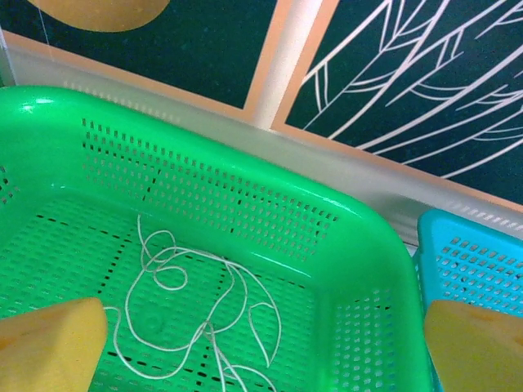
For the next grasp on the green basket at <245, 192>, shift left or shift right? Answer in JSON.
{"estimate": "left"}

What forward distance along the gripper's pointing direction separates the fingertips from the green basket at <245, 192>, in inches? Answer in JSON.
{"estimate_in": 7.8}

